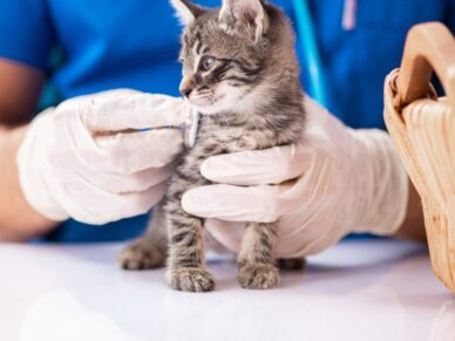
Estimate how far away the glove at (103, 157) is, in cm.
107.5
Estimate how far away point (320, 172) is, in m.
1.037
